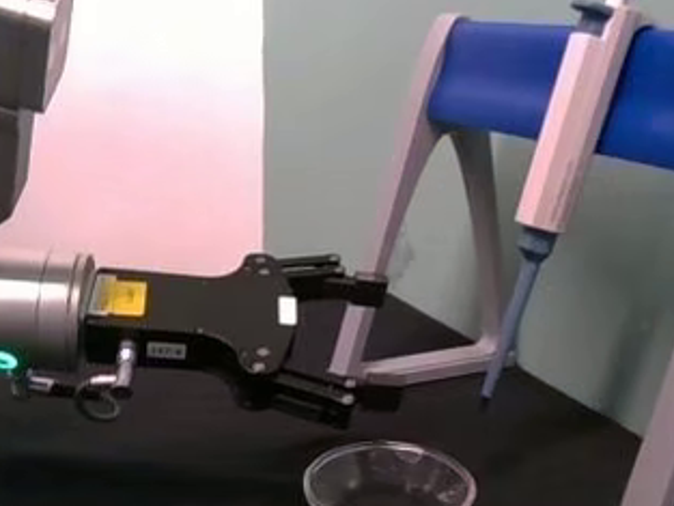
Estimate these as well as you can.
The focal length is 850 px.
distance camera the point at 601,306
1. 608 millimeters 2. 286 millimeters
1.
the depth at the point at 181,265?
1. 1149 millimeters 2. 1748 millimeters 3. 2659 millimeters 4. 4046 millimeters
1.
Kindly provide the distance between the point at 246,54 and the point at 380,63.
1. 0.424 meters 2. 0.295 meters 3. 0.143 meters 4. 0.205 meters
2.
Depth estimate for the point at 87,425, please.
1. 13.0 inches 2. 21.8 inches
2.
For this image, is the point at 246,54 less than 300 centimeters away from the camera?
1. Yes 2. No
1.
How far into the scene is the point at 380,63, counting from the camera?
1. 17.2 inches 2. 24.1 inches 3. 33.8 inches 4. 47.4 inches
3.
